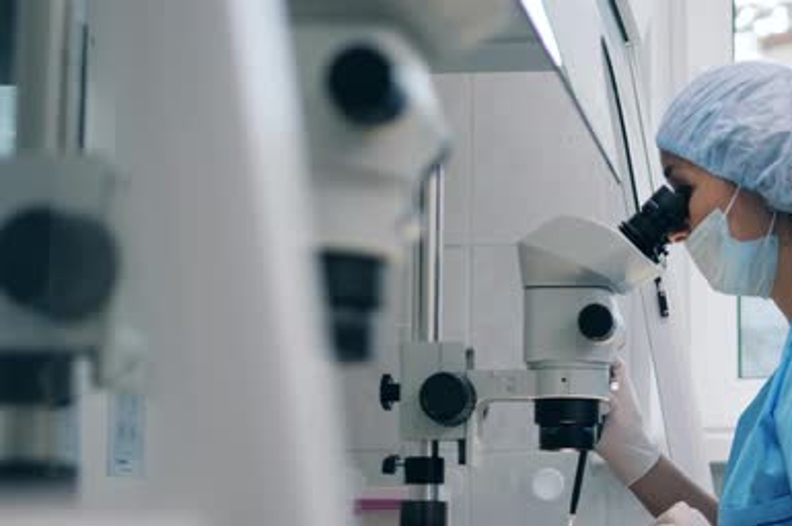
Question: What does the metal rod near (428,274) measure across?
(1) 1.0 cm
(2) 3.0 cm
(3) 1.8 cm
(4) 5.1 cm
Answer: (2) 3.0 cm

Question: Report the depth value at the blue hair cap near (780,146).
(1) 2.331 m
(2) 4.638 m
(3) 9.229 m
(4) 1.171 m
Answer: (1) 2.331 m

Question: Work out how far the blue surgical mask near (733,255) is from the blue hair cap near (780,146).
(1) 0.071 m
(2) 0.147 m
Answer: (2) 0.147 m

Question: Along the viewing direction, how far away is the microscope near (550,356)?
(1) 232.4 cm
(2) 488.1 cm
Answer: (1) 232.4 cm

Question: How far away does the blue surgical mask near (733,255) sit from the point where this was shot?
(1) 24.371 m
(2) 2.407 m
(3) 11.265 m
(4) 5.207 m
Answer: (2) 2.407 m

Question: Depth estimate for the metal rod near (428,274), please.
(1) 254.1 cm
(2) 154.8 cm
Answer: (1) 254.1 cm

